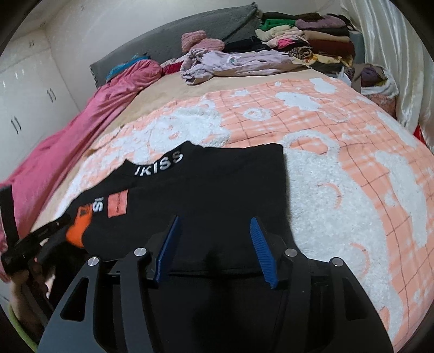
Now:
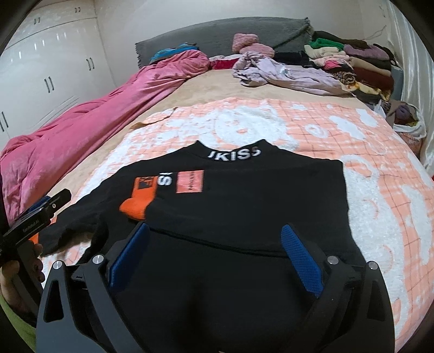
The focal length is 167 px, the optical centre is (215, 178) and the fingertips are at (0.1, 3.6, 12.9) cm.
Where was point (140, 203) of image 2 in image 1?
[79, 231]
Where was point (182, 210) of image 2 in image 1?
[114, 233]
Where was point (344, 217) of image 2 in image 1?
[283, 216]
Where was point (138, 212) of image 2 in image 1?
[78, 240]
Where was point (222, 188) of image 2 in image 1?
[146, 205]
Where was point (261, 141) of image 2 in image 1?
[184, 144]
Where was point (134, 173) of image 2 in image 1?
[79, 203]
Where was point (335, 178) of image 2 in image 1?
[268, 167]
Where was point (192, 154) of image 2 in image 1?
[121, 175]
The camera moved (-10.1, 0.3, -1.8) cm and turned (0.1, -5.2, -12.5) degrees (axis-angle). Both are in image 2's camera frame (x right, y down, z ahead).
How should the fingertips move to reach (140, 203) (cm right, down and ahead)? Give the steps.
Same point in image 1: (79, 231)
Lens distortion: too large to triangulate
Depth ~ 23.5 cm
Right of the camera ~ -11.6 cm
Down from the camera ~ 3.7 cm
From the fingertips = (right, down, depth) - fingertips = (-11.6, 3.7, 23.5) - (0.1, 3.6, 12.9) = (-11.7, 0.1, 10.6) cm
Would closing now pinch that exact spot? no
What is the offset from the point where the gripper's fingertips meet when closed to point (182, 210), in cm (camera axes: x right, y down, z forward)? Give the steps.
Same point in image 1: (114, 233)
Lens distortion: too large to triangulate
Depth ~ 22.8 cm
Right of the camera ~ -4.7 cm
Down from the camera ~ 4.4 cm
From the fingertips = (right, down, depth) - fingertips = (-4.7, 4.4, 22.8) - (0.1, 3.6, 12.9) = (-4.8, 0.8, 9.9) cm
Would closing now pinch that exact spot? no
